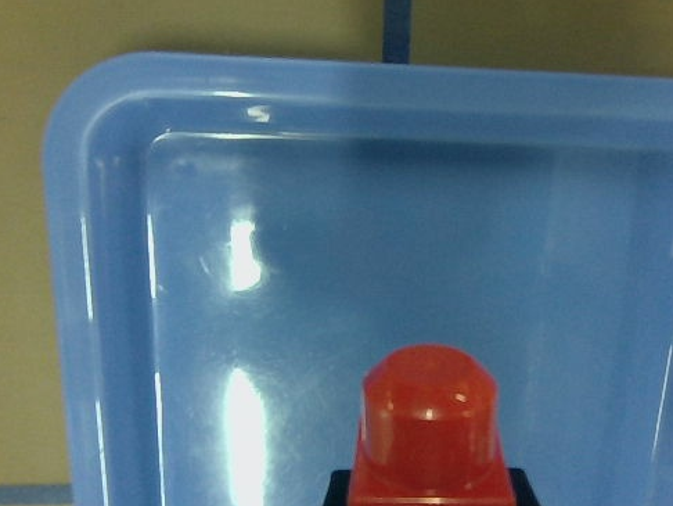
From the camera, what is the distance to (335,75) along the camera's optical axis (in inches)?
8.57

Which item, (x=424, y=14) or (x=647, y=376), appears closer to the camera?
(x=424, y=14)

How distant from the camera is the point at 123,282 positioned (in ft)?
0.806

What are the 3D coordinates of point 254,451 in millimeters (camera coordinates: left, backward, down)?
(35, -273, 84)

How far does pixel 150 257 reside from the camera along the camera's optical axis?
0.253 meters

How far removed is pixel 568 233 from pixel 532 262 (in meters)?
0.019

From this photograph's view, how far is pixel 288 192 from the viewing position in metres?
0.251

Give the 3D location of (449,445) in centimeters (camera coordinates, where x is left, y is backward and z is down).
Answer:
(-2.2, -12.5, 3.8)

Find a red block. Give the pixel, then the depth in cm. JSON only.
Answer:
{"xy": [427, 484], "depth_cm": 12.6}

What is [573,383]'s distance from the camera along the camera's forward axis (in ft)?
0.894

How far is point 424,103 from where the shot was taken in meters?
0.221

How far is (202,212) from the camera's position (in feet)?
0.823

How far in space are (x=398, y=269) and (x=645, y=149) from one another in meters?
0.109

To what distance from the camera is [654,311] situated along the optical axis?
0.266m

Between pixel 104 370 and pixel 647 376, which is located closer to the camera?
pixel 104 370

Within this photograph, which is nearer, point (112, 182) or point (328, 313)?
point (112, 182)

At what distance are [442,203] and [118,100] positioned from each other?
0.123 meters

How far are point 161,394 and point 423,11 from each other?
182mm
